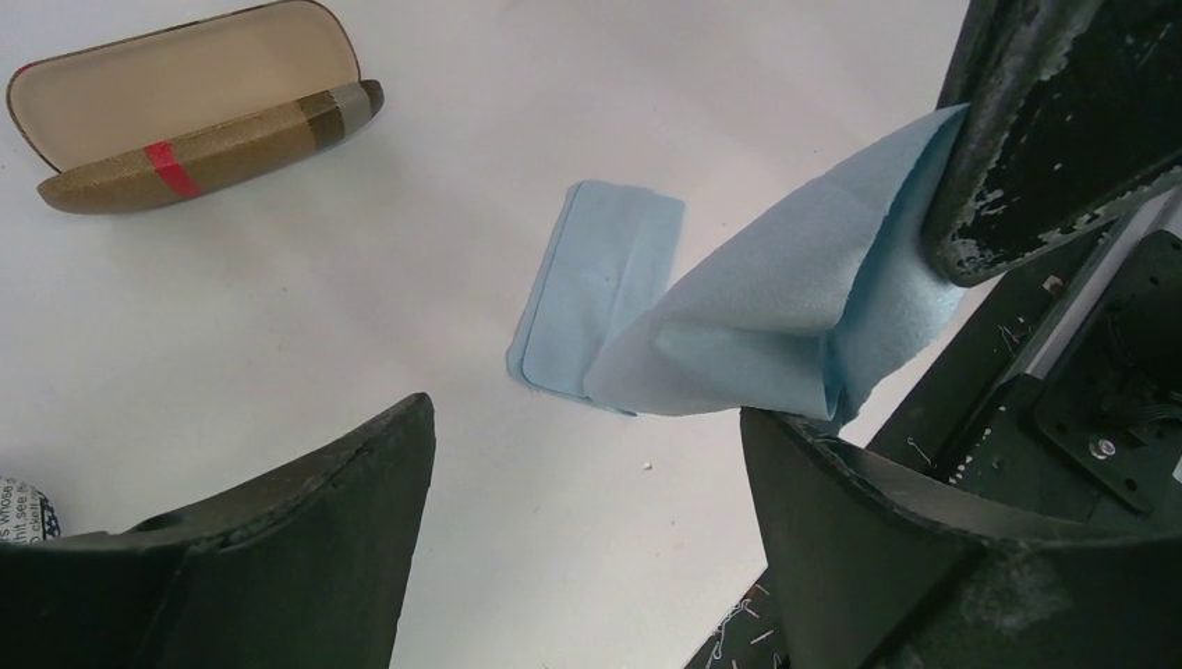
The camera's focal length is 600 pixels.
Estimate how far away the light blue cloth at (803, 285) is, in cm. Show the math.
Real span ~ 3.6 cm
Opposite edges: (752, 222), (880, 379)
Span in the image = sqrt((880 - 752)**2 + (379 - 222)**2) = 203 px
Depth = focal length * real span / span in the image = 600 * 3.6 / 203 = 10.6 cm
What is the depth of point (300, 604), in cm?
8.2
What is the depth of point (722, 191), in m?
0.365
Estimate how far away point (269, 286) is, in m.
0.300
